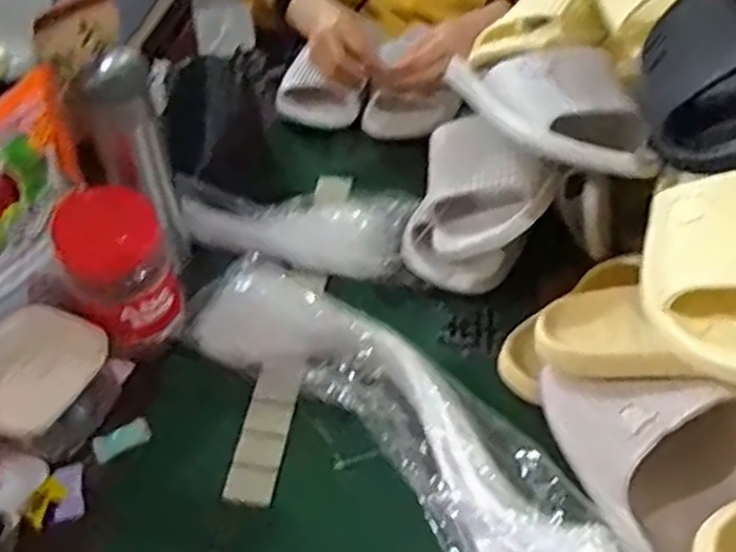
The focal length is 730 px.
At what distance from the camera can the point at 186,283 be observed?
736 mm

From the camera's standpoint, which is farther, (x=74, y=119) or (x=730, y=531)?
(x=74, y=119)

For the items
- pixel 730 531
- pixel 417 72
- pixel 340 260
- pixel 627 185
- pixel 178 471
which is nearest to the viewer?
pixel 730 531

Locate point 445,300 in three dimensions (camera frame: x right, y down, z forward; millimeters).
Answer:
(73, 23, 700)

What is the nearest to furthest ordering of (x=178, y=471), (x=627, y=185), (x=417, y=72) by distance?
(x=178, y=471)
(x=627, y=185)
(x=417, y=72)

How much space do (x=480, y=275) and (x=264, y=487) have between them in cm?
27.5

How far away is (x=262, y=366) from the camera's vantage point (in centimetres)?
64.5

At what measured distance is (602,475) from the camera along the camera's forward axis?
51.7 centimetres

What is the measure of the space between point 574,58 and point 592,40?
0.08m

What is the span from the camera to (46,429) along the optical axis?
1.824 ft

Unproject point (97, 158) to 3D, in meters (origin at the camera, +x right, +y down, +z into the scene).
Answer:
(-0.238, -0.103, 0.631)

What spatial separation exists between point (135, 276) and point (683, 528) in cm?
45.0

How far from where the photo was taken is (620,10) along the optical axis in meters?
0.62

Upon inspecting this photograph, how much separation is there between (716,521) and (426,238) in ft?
1.04

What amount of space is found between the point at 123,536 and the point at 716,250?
466mm

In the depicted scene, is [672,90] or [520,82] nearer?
[672,90]

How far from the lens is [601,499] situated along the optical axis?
51.2cm

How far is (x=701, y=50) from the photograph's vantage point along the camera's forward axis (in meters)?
0.52

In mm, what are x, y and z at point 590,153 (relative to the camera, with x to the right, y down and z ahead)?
(168, -93, 566)

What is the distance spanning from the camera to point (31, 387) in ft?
1.87

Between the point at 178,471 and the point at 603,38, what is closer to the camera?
the point at 178,471

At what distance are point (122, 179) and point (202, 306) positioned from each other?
132 millimetres

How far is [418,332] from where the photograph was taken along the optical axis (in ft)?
2.21
